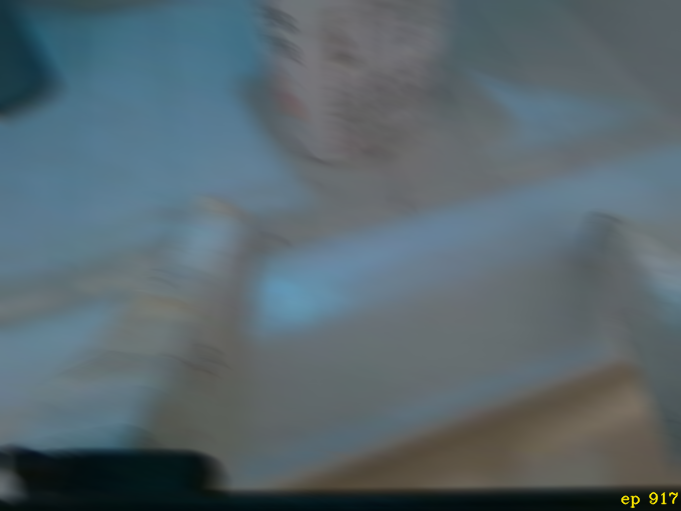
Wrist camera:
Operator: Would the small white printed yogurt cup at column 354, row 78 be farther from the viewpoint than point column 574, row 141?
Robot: no
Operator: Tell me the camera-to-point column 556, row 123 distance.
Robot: 14.7 cm
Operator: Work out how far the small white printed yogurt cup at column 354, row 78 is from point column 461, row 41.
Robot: 7.1 cm
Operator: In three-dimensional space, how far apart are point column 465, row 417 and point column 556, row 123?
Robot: 10.0 cm
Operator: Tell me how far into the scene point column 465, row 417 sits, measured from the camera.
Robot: 10.7 cm
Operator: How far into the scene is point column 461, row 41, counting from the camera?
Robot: 16.8 cm
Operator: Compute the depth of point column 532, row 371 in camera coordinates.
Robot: 11.1 cm
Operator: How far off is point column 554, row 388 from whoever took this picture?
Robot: 10.9 cm
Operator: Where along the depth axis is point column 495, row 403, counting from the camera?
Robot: 10.8 cm
